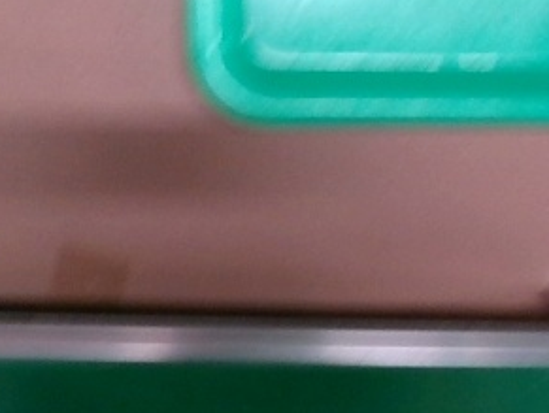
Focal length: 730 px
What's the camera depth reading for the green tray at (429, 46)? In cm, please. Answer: Around 28.3 cm
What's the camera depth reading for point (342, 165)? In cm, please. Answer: Around 29.1 cm
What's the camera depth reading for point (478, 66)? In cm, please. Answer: Around 28.4 cm
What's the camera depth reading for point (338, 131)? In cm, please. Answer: Around 28.8 cm
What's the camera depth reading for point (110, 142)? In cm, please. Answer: Around 28.5 cm
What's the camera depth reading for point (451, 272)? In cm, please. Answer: Around 30.2 cm
